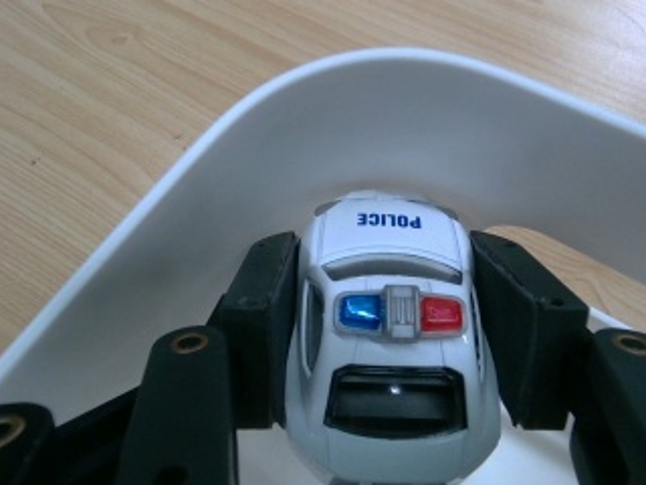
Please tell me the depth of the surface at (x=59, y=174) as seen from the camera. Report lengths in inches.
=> Somewhere near 9.4 inches.
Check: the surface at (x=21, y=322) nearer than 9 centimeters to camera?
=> no
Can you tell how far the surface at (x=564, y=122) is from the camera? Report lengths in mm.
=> Looks like 69 millimeters.
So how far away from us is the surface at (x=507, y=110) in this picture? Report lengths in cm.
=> 7.3 centimeters.
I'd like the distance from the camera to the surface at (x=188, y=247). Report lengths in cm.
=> Roughly 7.9 centimeters.
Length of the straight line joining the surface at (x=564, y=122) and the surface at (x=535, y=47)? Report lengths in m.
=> Looks like 0.227 meters.
